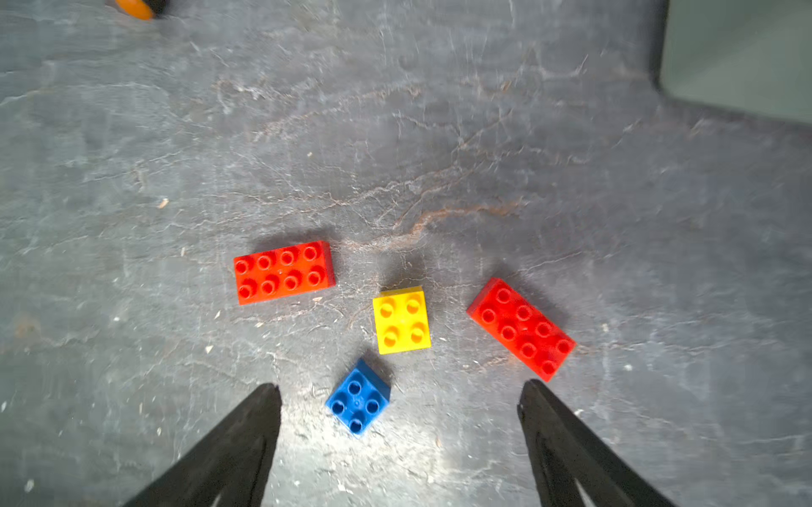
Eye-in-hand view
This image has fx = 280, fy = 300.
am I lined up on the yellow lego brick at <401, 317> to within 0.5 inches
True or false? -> false
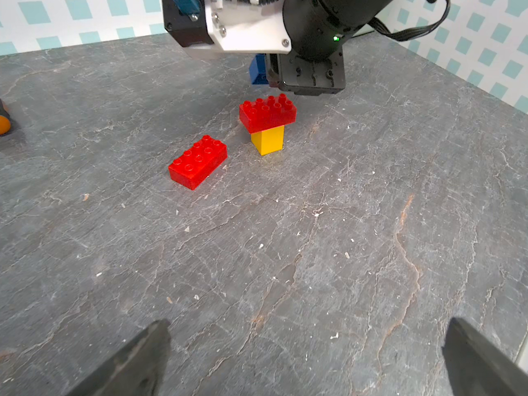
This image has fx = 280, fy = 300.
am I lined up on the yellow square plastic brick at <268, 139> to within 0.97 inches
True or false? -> false
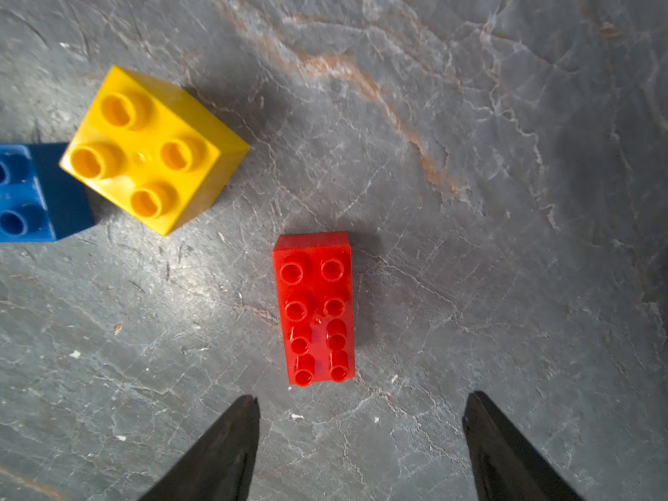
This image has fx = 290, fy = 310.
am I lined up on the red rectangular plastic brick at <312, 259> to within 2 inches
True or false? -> true
